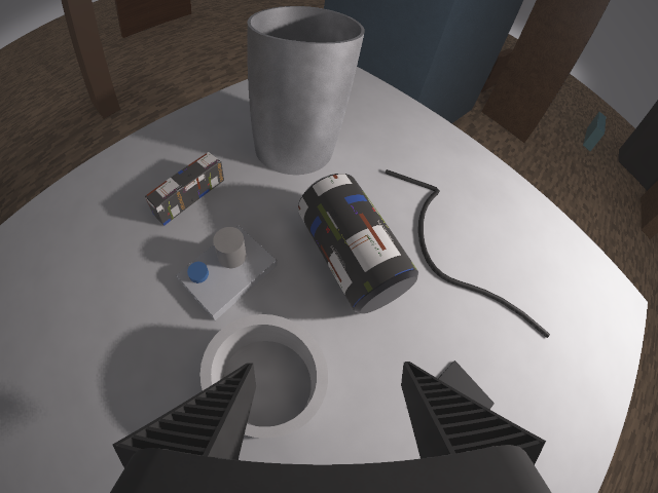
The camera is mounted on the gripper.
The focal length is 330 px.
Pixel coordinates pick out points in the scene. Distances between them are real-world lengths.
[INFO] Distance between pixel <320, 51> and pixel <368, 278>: 7.7 inches
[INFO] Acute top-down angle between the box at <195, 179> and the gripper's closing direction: 51 deg
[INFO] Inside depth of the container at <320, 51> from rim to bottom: 6.5 inches
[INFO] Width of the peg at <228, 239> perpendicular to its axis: 1.1 inches
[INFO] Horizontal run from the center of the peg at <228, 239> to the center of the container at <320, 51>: 7.1 inches
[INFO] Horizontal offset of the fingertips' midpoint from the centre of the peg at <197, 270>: 5.9 inches
